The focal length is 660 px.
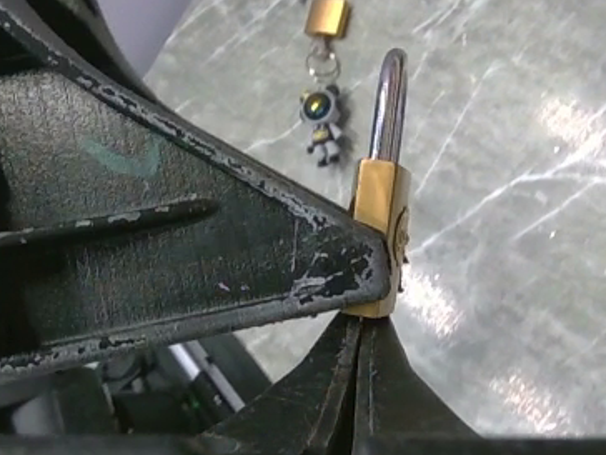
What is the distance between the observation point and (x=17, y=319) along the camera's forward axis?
0.129 meters

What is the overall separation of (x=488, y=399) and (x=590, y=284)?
0.089 meters

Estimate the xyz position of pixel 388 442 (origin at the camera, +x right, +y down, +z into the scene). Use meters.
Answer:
(0.005, 0.011, 0.034)

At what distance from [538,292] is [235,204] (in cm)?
28.2

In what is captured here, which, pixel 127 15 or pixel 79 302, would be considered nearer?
pixel 79 302

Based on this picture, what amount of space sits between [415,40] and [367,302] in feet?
1.155

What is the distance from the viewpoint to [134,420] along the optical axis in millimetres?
453

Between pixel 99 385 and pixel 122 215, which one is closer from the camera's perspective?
pixel 122 215

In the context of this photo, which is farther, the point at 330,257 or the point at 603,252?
the point at 603,252

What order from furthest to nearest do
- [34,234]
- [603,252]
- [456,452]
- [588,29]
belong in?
[588,29], [603,252], [34,234], [456,452]

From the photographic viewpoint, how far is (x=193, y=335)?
4.88 inches

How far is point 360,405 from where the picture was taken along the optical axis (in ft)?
0.295

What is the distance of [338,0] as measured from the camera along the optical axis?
1.548 feet

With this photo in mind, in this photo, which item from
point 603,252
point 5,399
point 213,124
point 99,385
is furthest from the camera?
point 213,124

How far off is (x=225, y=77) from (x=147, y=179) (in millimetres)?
432

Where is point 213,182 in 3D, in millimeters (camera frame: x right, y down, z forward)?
(-17, -8, 127)

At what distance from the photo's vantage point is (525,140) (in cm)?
38.2

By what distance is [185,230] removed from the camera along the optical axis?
128 mm

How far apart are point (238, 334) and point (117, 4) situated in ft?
1.015

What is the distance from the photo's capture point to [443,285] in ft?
1.314

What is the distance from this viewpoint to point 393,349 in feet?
0.380

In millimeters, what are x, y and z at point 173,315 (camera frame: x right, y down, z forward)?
(-24, 17, 126)

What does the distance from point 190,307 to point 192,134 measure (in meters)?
0.032
